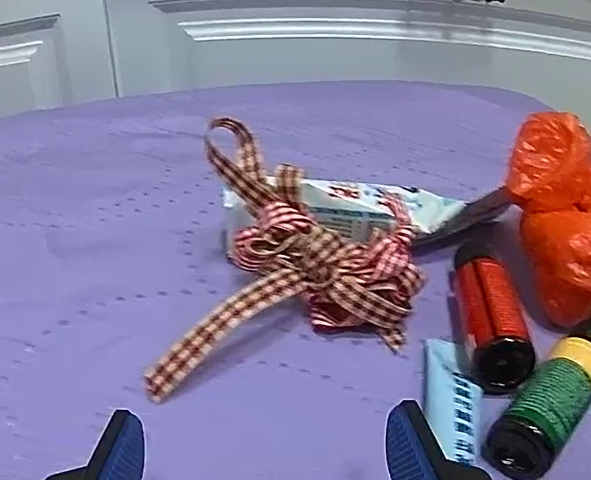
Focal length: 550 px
What's the z-distance of the point at (236,46) from the camera in centimeters? Format: JSON
Answer: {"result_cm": 59.7}
Now find how far the point at (309,371) is from the point at (375,278). Answer in centimeters. Format: JSON
Answer: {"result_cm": 4.0}
Looking from the camera, how much further away is the point at (252,147) than the point at (178,378) in centimeters? Format: JSON
Answer: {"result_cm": 3.3}
what depth is the point at (589,473) at
Answer in centimeters. Format: JSON
Answer: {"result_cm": 14.8}
Of the point at (309,371) and the point at (408,444), is the latter farther from the camera? Format: JSON
Answer: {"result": false}
